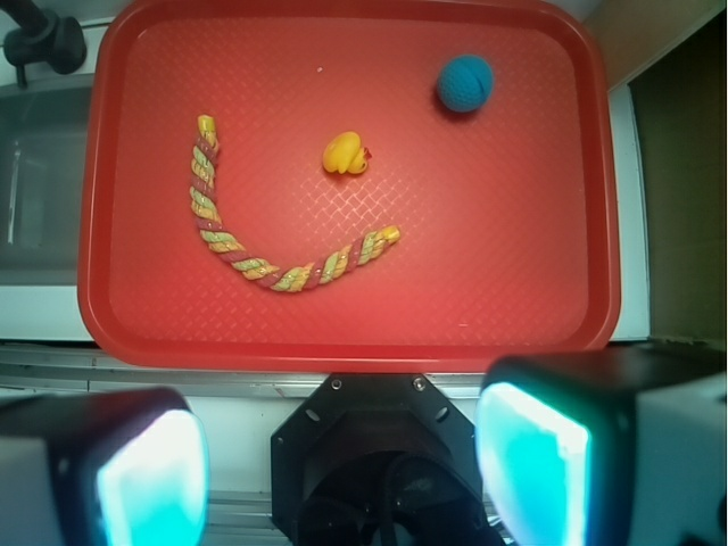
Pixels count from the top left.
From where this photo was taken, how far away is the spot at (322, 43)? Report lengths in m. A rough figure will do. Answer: roughly 0.29 meters
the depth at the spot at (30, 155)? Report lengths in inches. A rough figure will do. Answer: roughly 12 inches
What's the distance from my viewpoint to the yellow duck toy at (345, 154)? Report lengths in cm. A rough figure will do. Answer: roughly 27 centimeters
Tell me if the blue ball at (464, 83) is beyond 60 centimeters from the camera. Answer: no
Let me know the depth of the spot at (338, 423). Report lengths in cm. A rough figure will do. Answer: roughly 25 centimeters
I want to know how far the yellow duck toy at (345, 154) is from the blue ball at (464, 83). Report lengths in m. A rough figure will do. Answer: roughly 0.10 meters
